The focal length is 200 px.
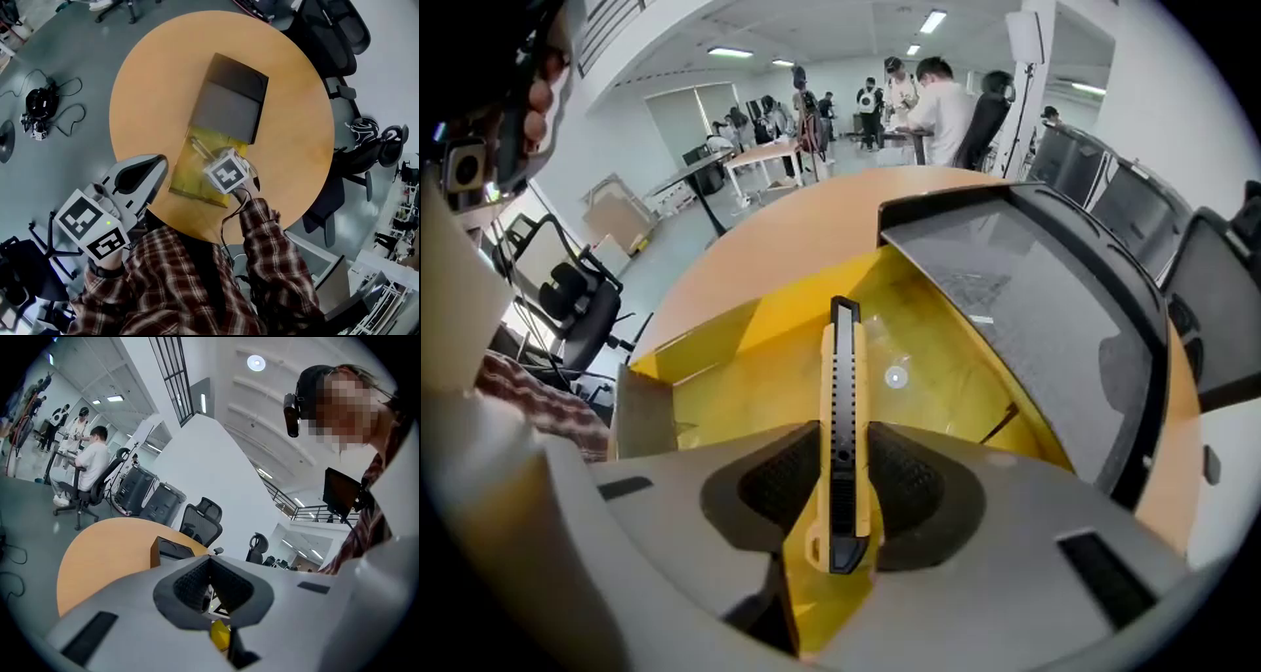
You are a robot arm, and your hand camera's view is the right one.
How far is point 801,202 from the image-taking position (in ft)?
0.980

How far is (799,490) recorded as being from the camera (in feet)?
0.270

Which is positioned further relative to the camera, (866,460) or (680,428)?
(680,428)

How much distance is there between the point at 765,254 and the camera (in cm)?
23.3

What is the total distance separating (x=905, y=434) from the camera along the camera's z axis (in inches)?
3.28

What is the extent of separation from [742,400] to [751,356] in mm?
38

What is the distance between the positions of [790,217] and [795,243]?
75mm

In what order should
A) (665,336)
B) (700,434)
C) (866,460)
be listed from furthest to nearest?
(665,336), (700,434), (866,460)

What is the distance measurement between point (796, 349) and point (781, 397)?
42 millimetres

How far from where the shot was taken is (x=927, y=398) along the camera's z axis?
132mm

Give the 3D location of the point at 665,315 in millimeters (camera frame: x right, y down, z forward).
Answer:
(-226, -18, 202)

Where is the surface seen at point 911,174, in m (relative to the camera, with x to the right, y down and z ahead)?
(0.143, -0.330, 0.344)

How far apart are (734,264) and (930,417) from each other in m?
0.270

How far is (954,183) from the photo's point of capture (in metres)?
0.317

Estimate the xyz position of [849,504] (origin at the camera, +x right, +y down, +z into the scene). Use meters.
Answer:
(0.003, 0.099, 0.092)

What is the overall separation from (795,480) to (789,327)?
0.390 feet

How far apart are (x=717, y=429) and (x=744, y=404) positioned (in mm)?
32

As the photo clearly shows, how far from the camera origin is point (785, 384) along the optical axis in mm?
151

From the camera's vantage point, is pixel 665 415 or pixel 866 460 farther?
pixel 665 415

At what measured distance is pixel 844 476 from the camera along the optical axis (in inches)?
3.79

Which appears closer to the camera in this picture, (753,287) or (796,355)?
(796,355)

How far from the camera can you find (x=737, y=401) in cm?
14.7

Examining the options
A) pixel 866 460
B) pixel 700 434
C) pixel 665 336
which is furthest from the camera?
pixel 665 336
